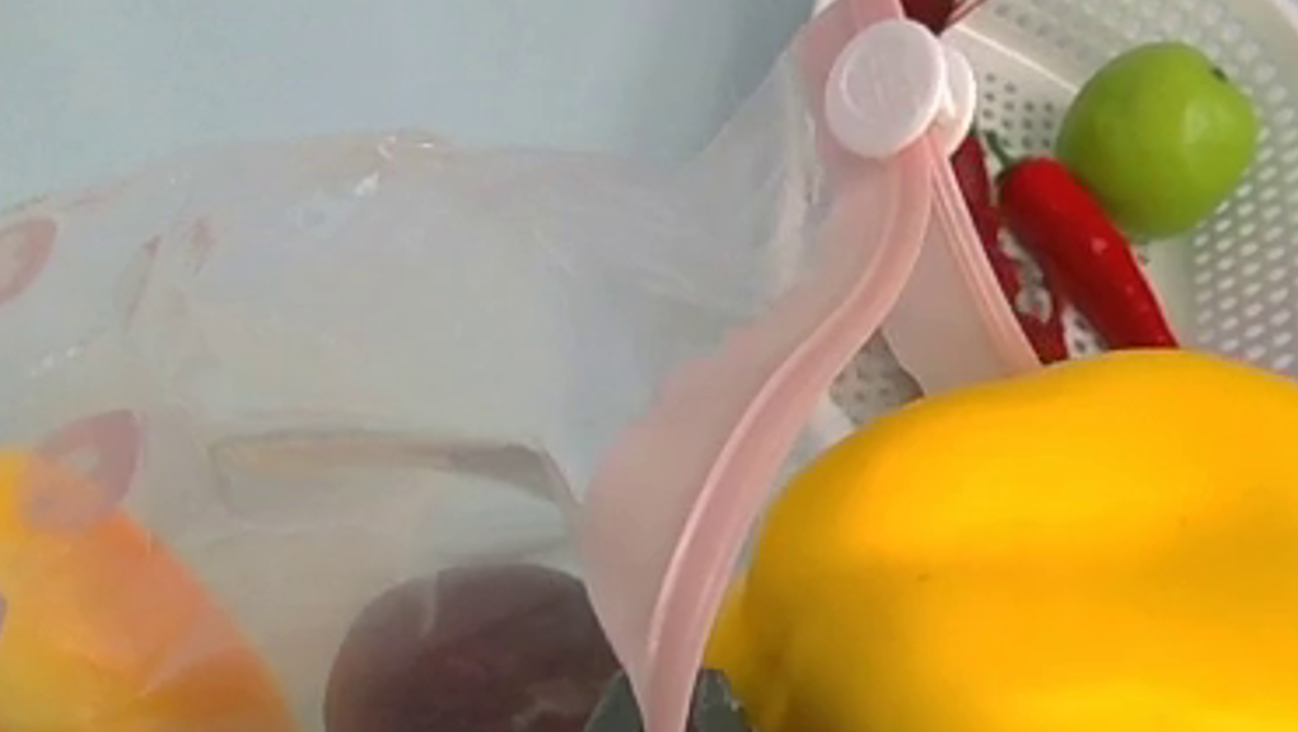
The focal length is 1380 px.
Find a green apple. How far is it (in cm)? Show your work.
Pixel: (1159, 134)
Edges: (1095, 73), (1223, 202)
Apparent span = √((1223 − 1095)² + (202 − 73)²) = 182 px
Real span ≈ 7.4 cm
Depth = focal length × real span / apparent span = 1380 × 7.4 / 182 = 56.1 cm
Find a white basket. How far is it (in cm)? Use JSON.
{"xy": [1261, 285], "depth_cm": 55.9}
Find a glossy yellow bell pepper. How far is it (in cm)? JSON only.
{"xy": [1121, 649], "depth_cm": 13.3}
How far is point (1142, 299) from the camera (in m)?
0.545
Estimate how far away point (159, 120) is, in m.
0.432
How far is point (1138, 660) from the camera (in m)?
0.133
